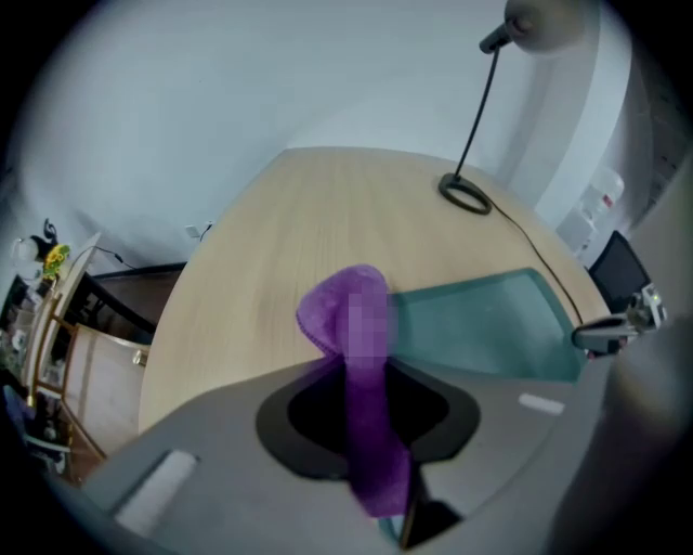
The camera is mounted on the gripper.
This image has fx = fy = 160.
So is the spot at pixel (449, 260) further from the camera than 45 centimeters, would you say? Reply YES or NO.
NO
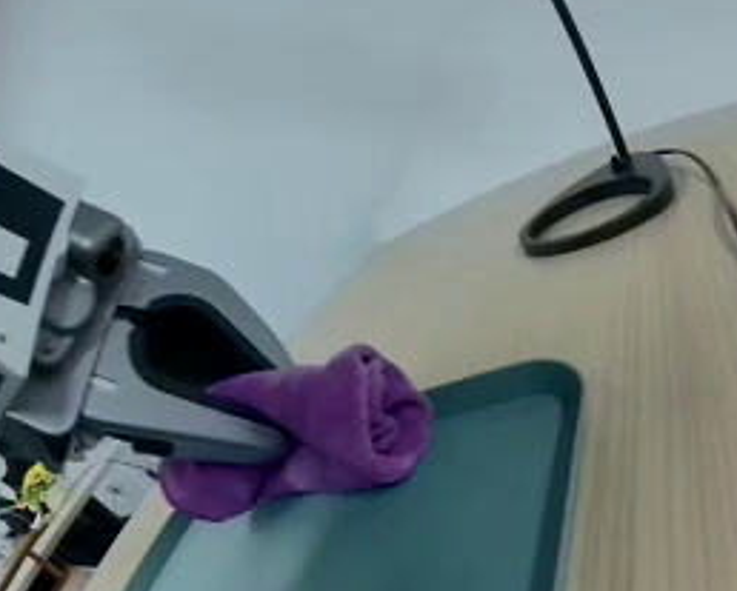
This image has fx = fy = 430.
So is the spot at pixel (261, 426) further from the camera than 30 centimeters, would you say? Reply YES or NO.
NO
